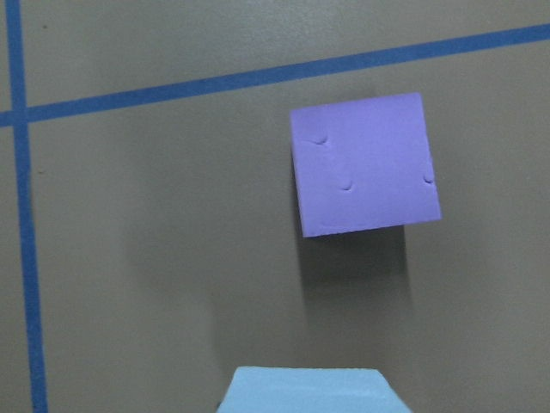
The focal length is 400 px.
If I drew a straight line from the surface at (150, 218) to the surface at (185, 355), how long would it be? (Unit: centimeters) The distance is about 8.5 cm.
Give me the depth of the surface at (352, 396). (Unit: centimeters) I'd say 14.1 cm.
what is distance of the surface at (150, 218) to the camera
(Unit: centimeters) Roughly 24.4 cm.
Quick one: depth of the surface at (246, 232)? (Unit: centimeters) 24.0 cm, roughly.
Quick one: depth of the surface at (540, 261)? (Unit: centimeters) The surface at (540, 261) sits about 23.1 cm away.
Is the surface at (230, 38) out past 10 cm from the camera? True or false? true
